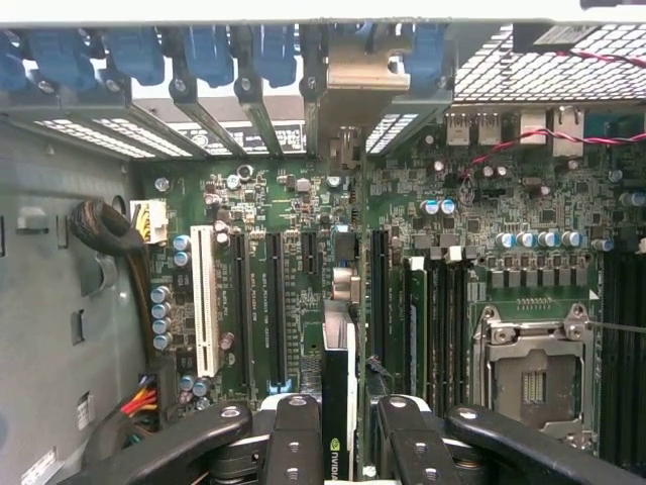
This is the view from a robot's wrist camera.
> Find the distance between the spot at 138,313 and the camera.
Approx. 23 cm.
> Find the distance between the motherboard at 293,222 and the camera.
Approx. 24 cm.
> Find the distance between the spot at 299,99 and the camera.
Approx. 13 cm.
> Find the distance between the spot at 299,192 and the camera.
Approx. 23 cm.
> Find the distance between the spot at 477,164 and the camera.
Approx. 23 cm.
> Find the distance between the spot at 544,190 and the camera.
Approx. 23 cm.
